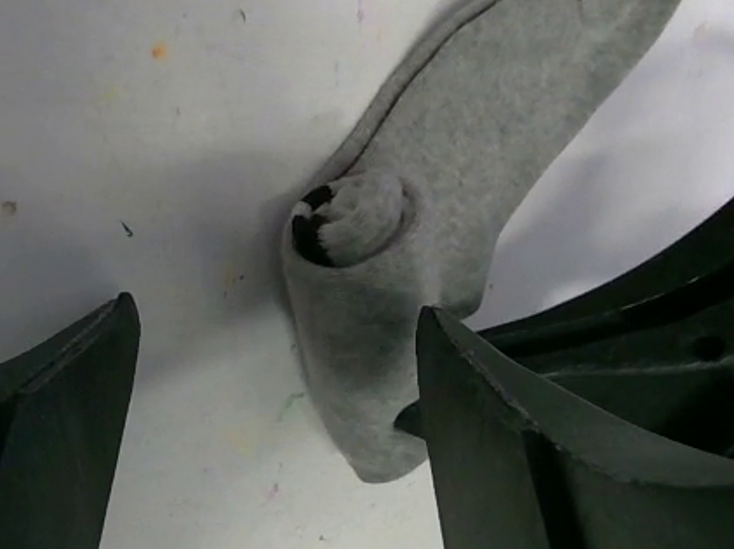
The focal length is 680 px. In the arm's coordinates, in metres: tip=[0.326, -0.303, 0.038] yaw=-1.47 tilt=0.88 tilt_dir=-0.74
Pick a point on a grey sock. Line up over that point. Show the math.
Grey sock: at (413, 202)
Where the gripper would land: (208, 282)
Offset right in the image: about 0.043 m
Offset up in the image: about 0.019 m
Image right, in the arm's axes = (cos(yaw), sin(yaw)) = (cos(-1.47), sin(-1.47)) = (0.101, -0.995)
Image up, in the arm's axes = (-sin(yaw), cos(yaw)) = (0.995, 0.101)
Move = offset right * image right + offset up * image up = 0.043 * (0.101, -0.995) + 0.019 * (0.995, 0.101) = (0.023, -0.041) m
Goal = tip + move = (0.326, -0.303) + (0.023, -0.041) = (0.349, -0.344) m
Length of the move = sqrt(0.023^2 + (-0.041)^2) = 0.047 m
Lined up already (within 0.02 m)? 0.047 >= 0.02, so no
